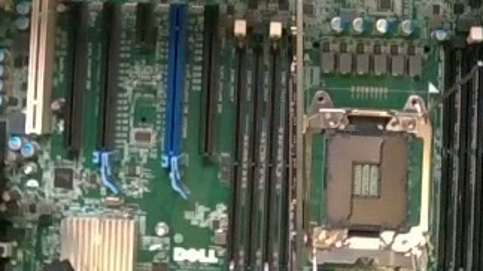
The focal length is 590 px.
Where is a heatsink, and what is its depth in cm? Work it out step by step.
Position in the image: (97, 243)
Edges: (61, 253), (136, 253)
Apparent size = 136 - 61 = 75 px
Real size ~ 4.5 cm
Distance from the camera = focal length * real size / apparent size = 590 * 4.5 / 75 = 35.4 cm
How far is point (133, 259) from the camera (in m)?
0.348
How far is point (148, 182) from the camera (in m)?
0.356
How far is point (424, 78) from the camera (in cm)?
35.3
